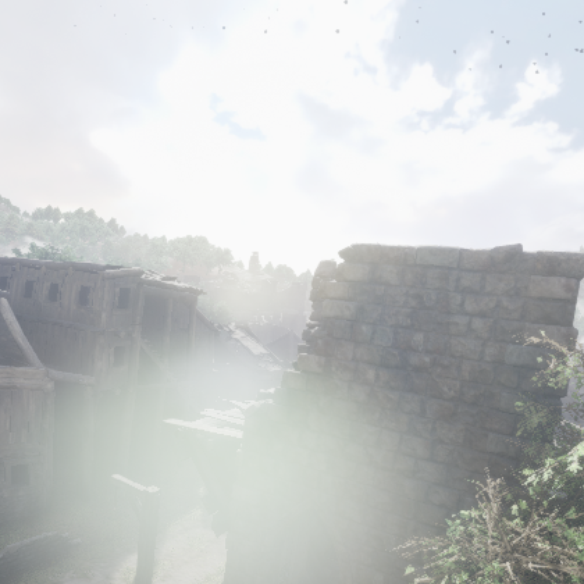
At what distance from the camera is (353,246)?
9.73 m

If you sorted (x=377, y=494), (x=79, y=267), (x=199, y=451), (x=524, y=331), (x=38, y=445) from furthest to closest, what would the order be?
(x=79, y=267) → (x=38, y=445) → (x=199, y=451) → (x=377, y=494) → (x=524, y=331)

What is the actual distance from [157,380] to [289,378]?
57.2 feet

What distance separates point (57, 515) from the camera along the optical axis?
1659 cm

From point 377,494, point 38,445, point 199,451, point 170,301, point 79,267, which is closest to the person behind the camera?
point 377,494

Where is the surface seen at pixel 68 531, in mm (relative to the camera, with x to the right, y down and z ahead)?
(-8576, 9261, 15496)

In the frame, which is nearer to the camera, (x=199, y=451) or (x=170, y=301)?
(x=199, y=451)

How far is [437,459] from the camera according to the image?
8776 mm

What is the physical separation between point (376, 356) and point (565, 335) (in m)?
3.22

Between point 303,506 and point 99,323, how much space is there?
549 inches

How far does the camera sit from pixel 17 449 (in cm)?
1551

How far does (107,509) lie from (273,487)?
40.5 ft

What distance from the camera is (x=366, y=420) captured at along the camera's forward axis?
9.29 m

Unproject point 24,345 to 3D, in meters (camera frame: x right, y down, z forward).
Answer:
(-11.17, 2.24, 17.30)

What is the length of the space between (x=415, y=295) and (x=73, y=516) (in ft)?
54.2

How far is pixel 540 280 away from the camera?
8485 millimetres

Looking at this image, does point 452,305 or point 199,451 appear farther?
point 199,451

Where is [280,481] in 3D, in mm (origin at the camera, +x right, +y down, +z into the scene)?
(-273, 4336, 9779)

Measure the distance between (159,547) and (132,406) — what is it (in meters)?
7.52

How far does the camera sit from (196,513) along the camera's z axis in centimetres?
1918

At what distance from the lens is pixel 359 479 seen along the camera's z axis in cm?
922

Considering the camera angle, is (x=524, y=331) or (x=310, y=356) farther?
(x=310, y=356)

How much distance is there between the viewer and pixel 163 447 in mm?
26841
